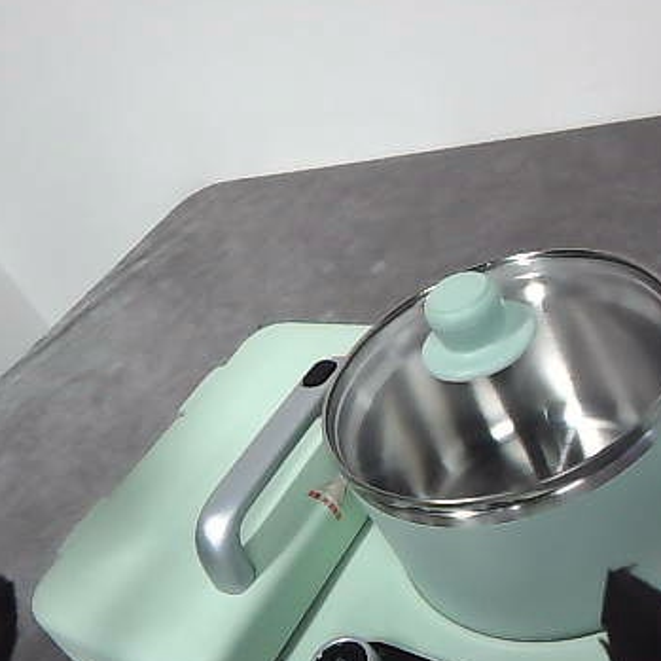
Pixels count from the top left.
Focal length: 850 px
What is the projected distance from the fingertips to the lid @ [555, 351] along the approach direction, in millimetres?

224 mm along the approach axis.

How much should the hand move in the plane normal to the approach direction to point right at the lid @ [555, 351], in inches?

It's 3.9 in to the right and 1.4 in down in the gripper's frame.

